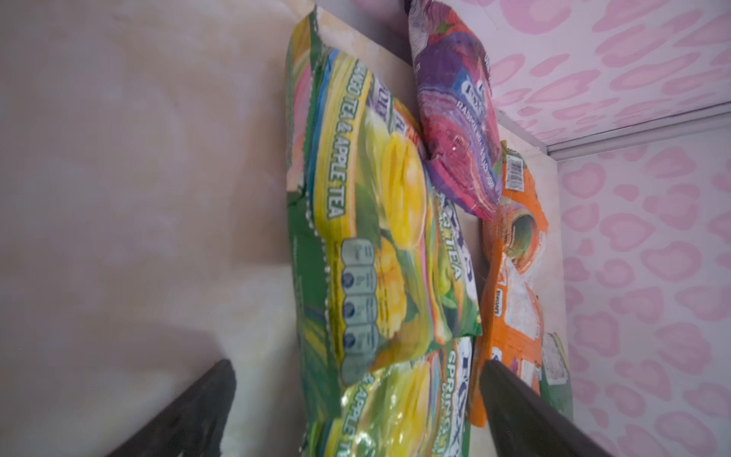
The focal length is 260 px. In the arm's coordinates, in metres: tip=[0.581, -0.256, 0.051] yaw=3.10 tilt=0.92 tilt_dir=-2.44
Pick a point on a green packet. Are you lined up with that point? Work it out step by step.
Green packet: at (404, 408)
Spot straight below the gripper: (303, 347)
Error right in the picture ~ 0.036 m
Error up in the picture ~ -0.028 m
Picture right, in the arm's axes = (cos(yaw), sin(yaw)) = (cos(3.10), sin(3.10)) = (-0.999, 0.042)
Picture up, in the arm's axes = (-sin(yaw), cos(yaw)) = (-0.042, -0.999)
Move = error right * picture right + error up * picture up = 0.036 * (-0.999, 0.042) + (-0.028) * (-0.042, -0.999) = (-0.035, 0.029) m
New position = tip + move = (0.581, -0.256) + (-0.035, 0.029) = (0.546, -0.227) m
Length of the move = sqrt((-0.035)**2 + 0.029**2) = 0.045 m
Lined up (within 0.02 m)? 0.045 >= 0.02, so no
